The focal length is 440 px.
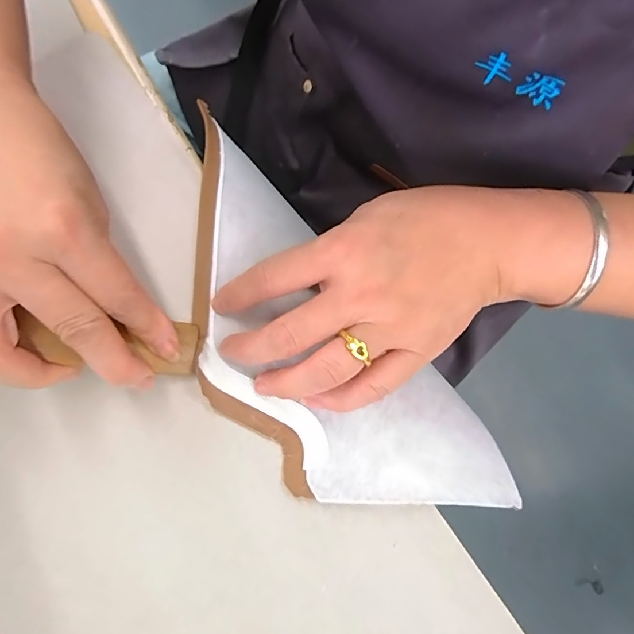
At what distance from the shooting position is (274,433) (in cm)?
21.9

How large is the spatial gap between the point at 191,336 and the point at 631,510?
113.8 centimetres

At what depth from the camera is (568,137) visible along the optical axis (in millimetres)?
201

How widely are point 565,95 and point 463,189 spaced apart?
55mm

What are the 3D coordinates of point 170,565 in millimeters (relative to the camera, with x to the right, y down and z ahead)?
(-69, 117, 206)

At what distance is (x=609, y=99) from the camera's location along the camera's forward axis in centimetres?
17.8

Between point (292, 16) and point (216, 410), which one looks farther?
point (292, 16)

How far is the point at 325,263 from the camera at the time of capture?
19.9cm

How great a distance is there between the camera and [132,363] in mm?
197

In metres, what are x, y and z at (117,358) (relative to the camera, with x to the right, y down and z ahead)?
(-0.087, 0.018, 0.192)

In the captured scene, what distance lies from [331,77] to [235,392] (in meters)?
0.240

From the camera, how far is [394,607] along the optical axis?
0.675 ft

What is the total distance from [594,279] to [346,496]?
151mm

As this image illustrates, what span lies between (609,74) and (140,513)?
0.277 meters

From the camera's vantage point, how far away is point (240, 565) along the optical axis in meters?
0.206

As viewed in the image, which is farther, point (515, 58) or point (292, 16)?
point (292, 16)

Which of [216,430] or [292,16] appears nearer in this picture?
[216,430]

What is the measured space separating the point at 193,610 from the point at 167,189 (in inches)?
8.72

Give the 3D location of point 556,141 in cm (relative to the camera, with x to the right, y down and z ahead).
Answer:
(11.3, -8.2, 20.6)

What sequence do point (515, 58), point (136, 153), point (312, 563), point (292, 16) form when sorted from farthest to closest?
1. point (292, 16)
2. point (136, 153)
3. point (312, 563)
4. point (515, 58)

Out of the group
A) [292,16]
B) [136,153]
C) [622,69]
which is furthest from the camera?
[292,16]

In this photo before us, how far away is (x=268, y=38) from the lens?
405mm

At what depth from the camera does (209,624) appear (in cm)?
20.0
